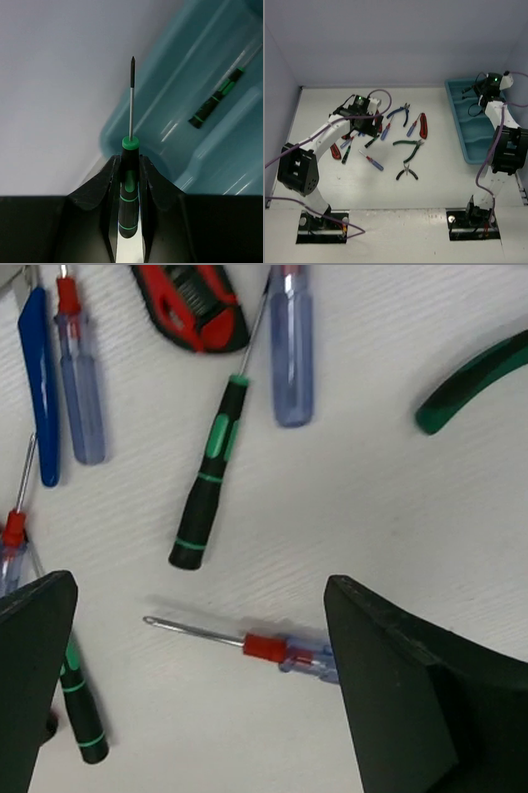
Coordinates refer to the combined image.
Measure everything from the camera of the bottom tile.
closest to cam between the black-green screwdriver at (79, 715) and the spot at (282, 339)? -> spot at (282, 339)
Between the black-green screwdriver at (79, 715) and the small red-and-blue screwdriver at (249, 644), how far is it? (in mm) -> 105
Tell me how far into the scene the small red-and-blue screwdriver at (249, 644) sits, measured from the camera. (in mm) -> 263
Is the spot at (193, 504) in excess of 100 mm from the lens? True or false? -> True.
